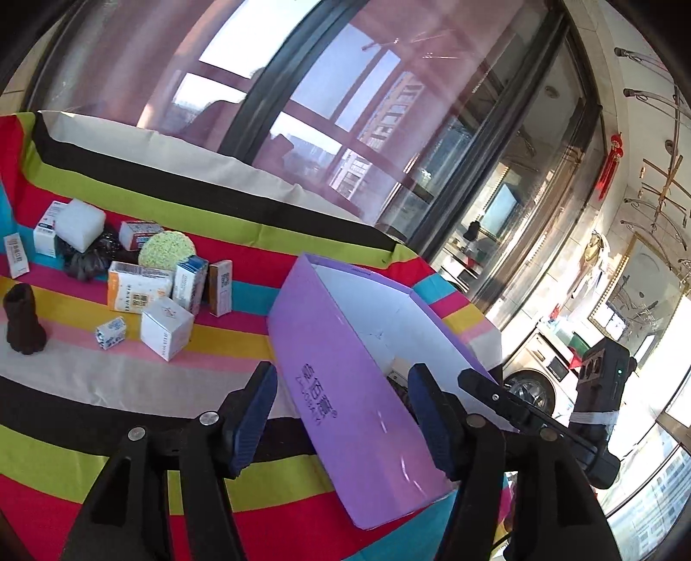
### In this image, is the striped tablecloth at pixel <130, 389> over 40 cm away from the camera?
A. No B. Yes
A

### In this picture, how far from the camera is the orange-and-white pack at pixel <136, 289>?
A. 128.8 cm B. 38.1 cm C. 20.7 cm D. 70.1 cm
C

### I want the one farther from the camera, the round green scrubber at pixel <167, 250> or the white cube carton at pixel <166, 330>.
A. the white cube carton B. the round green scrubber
B

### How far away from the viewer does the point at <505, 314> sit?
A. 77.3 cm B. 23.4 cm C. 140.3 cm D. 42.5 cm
C

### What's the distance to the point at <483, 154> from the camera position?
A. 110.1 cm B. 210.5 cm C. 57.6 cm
C

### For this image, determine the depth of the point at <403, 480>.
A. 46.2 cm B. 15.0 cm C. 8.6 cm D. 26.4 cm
B

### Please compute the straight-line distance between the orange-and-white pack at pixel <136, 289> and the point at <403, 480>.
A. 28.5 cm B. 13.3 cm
A

